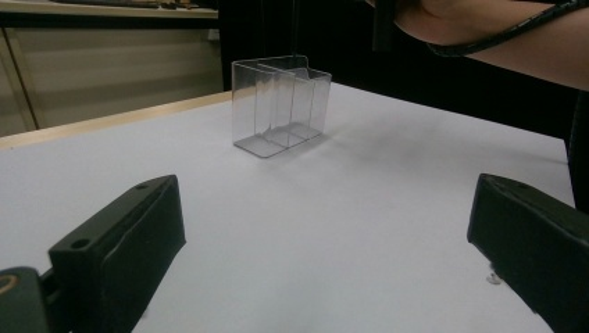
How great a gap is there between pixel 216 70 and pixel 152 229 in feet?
6.28

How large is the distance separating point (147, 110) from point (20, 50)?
1.01 metres

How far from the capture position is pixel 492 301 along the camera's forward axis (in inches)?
8.05

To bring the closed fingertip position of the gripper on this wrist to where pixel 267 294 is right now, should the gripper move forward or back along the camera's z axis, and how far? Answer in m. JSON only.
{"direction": "forward", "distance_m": 0.078}

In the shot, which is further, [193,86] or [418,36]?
[193,86]

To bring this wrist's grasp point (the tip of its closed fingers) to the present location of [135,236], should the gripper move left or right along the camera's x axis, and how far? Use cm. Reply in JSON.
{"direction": "left", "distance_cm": 4.5}

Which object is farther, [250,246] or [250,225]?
[250,225]

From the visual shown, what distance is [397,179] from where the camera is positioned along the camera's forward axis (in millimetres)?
341

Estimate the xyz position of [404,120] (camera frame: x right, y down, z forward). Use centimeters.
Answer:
(19.4, -8.3, 52.9)

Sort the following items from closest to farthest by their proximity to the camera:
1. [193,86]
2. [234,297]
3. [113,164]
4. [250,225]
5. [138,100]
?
[234,297]
[250,225]
[113,164]
[138,100]
[193,86]

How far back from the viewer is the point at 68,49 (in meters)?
1.22

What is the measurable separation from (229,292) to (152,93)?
1.61 m

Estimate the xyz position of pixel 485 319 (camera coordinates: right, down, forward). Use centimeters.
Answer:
(12.2, 9.8, 19.1)

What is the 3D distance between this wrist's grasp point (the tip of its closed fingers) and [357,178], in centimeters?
23.2

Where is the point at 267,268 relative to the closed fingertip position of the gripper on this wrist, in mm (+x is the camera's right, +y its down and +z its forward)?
(-29, 64, 97)

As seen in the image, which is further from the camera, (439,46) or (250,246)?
(439,46)

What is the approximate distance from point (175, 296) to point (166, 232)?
126mm

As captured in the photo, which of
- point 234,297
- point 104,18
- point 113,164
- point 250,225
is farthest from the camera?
point 104,18

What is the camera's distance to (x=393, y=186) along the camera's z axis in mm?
328

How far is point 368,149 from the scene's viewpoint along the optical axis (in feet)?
1.34

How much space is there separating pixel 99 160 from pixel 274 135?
18.9 cm

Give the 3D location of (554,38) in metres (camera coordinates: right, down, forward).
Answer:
(0.255, -0.127, 0.294)

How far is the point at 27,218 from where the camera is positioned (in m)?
0.23

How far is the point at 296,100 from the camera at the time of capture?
35.9 cm

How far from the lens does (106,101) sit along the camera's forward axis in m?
1.40

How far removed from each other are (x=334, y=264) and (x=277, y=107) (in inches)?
7.35

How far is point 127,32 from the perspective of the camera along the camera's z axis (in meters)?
1.37
